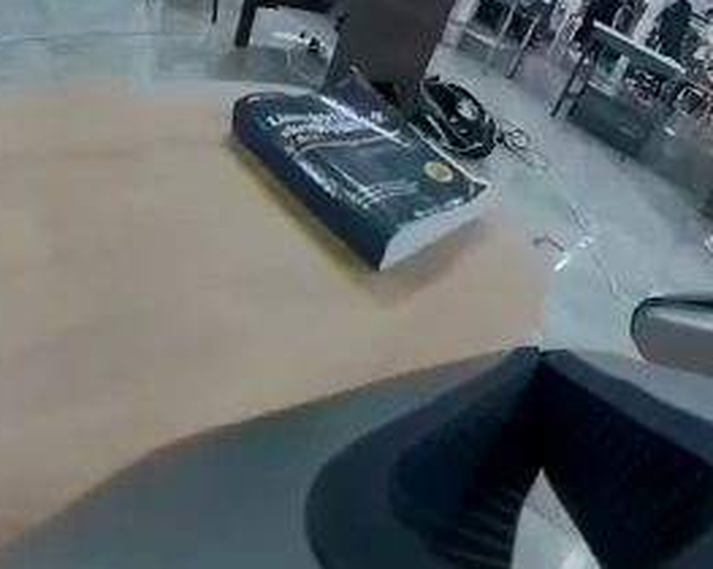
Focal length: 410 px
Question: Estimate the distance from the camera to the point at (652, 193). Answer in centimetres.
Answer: 197.5 centimeters.

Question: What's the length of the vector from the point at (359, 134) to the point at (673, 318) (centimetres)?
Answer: 39.5 centimeters.

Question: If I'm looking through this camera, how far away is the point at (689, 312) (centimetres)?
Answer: 13.6 centimeters.

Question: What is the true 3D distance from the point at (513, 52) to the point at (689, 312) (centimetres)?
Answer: 367.7 centimeters.

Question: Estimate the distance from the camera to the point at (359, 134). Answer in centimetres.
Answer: 46.0 centimeters.

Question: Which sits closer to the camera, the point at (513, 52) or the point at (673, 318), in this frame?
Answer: The point at (673, 318).

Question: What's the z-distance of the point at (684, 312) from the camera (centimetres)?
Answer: 13.6 centimeters.

